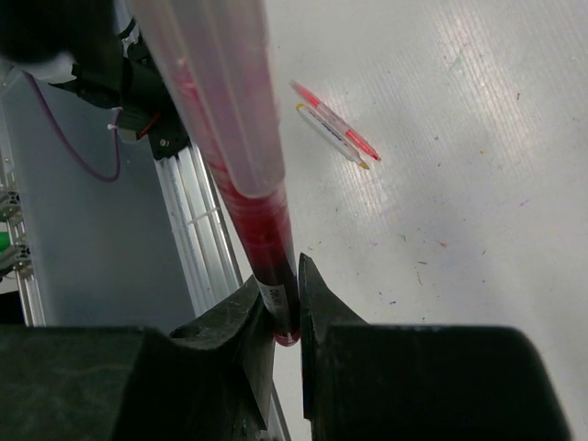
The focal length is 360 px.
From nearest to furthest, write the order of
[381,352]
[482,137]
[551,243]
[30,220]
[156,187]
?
[381,352] < [551,243] < [482,137] < [156,187] < [30,220]

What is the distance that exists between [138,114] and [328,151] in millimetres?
294

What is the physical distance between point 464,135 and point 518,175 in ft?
0.198

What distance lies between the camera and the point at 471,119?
337mm

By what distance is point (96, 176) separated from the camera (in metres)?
0.637

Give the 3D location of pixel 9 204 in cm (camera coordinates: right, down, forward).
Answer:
(-63.0, -3.2, 77.2)

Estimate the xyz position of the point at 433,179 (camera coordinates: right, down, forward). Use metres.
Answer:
(0.129, -0.039, 0.354)

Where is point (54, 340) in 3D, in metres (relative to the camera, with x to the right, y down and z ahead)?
(-0.024, 0.012, 0.034)

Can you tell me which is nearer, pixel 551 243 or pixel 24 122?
pixel 551 243

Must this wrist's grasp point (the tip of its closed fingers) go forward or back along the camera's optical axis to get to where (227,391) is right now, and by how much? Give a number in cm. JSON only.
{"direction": "back", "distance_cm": 9.2}

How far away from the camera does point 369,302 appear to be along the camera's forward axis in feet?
1.268

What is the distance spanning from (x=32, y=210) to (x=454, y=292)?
82.5cm

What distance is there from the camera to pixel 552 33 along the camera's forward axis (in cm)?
30.6

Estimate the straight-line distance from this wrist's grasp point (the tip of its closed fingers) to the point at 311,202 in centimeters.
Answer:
27.5

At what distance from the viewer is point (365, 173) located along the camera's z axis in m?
0.389

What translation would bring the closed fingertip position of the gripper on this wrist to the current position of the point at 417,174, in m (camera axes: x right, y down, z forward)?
(0.121, -0.063, 0.213)

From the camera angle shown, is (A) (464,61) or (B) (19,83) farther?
(B) (19,83)

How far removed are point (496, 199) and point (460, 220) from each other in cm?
3.6

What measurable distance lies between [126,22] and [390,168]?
518 mm

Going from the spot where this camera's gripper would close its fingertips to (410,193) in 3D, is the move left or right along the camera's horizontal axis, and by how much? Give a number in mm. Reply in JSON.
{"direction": "right", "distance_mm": 115}

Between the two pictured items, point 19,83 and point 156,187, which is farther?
point 19,83

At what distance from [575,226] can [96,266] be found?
2.254 ft

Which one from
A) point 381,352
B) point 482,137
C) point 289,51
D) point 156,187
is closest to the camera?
point 381,352

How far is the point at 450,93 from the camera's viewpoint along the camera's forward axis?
1.136 ft

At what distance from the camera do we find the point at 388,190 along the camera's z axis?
1.235ft

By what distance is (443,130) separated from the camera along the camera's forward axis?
350mm

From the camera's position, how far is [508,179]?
0.322 metres
